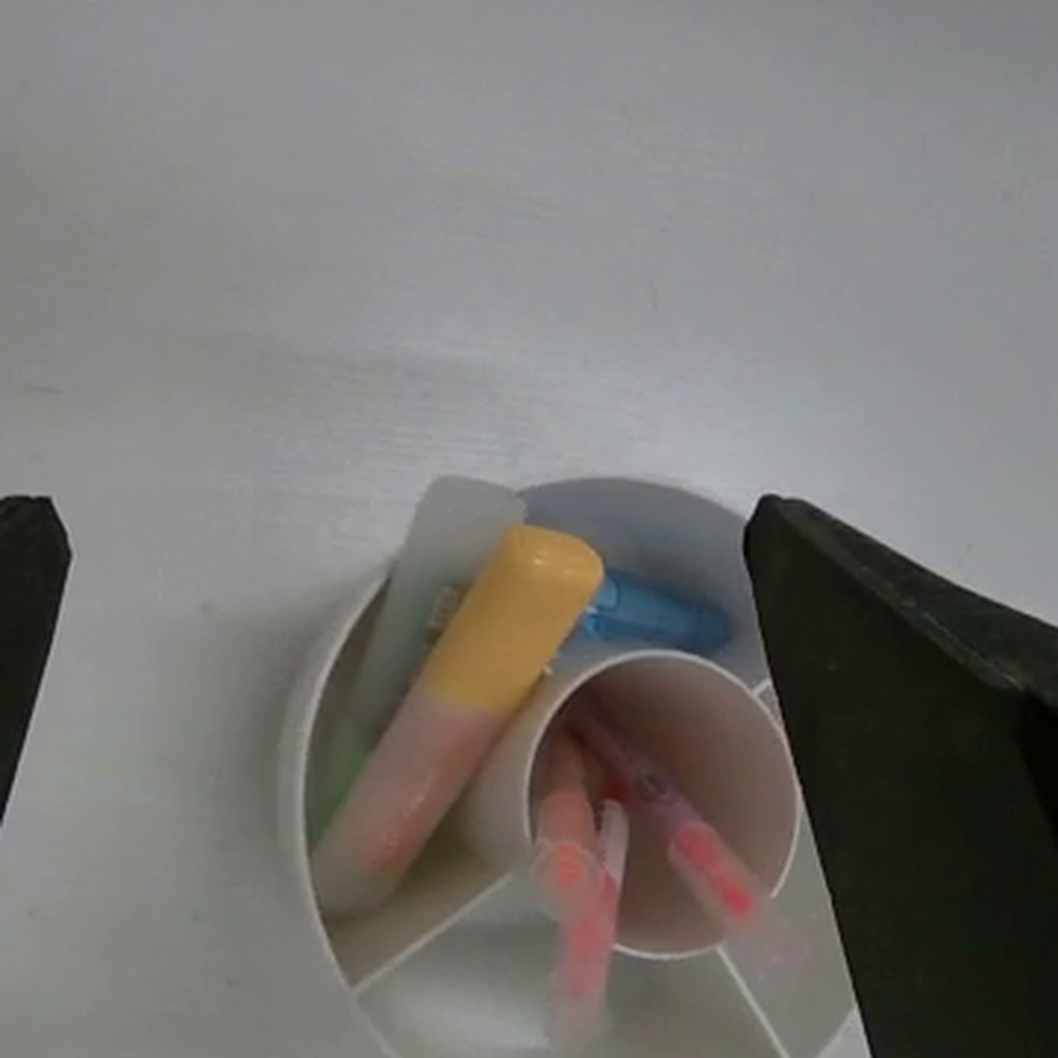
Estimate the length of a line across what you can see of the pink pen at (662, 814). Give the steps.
Physical size ≈ 5.9 cm
Opposite edges: (574, 714), (754, 919)
Size in the image = √((754 - 574)² + (919 - 714)²) = 273 px
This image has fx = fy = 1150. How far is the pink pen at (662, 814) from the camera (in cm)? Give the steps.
Depth = focal length × physical size / size in the image = 1150 × 5.9 / 273 = 24.9 cm
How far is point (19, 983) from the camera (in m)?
0.300
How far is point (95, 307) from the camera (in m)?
0.349
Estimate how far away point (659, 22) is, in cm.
42.5
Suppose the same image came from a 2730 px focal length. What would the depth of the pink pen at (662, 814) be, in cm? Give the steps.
Depth = focal length × physical size / size in the image = 2730 × 5.9 / 273 = 59.0 cm
